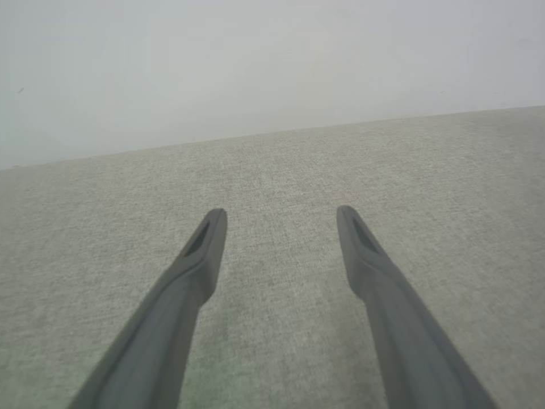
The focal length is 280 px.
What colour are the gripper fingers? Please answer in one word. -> Grey
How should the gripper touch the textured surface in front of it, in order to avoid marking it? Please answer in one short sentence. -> It should approach slowly and make only light contact, without dragging its tips.
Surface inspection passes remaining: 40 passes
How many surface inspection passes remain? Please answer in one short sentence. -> There are 40 passes remaining.
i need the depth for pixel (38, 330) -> 0.129 meters
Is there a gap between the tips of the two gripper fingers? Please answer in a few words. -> Yes, there is.
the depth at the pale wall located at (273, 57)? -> 0.423 meters
